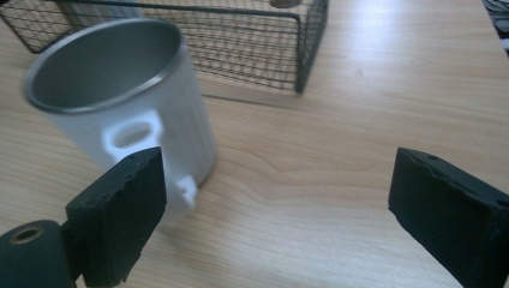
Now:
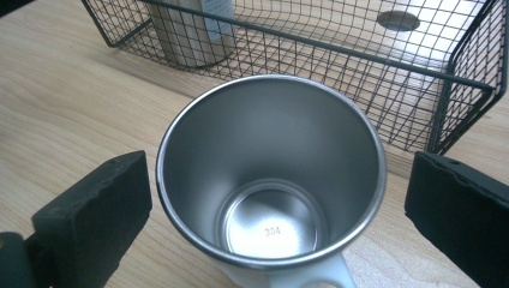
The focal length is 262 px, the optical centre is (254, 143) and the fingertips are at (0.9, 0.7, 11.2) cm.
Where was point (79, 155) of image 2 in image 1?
[5, 141]
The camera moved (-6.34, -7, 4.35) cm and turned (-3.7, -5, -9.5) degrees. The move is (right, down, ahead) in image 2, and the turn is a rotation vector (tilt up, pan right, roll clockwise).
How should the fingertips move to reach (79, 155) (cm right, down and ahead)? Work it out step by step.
Same point in image 1: (5, 141)
Lens distortion: small
Corrected for the turn = (5, 141) rotated by (3.7, 5, 9.5) degrees = (48, 88)
Parallax in y = 88 - 155 = -67 px
Pixels from centre = 88 - 143 = -55 px
Depth = (focal length × move down - pixels from centre × move ahead) / parallax = (262 × (-7) - (-55) × 4.35) / (-67) = (-1834 - (-239.25)) / (-67) = -1594.75 / (-67) = 23.8 cm
Right of the camera = (x - centre x) × depth / focal length = (79 - 254) × 23.8 / 262 = -15.9 cm
Down from the camera = (y - centre y) × depth / focal length = (155 - 143) × 23.8 / 262 = 1.1 cm
From the fingertips = (right, down, depth) - fingertips = (-15.9, 1.1, 23.8) - (0.9, 0.7, 11.2) = (-16.8, 0.4, 12.6) cm
Between the fingers? no
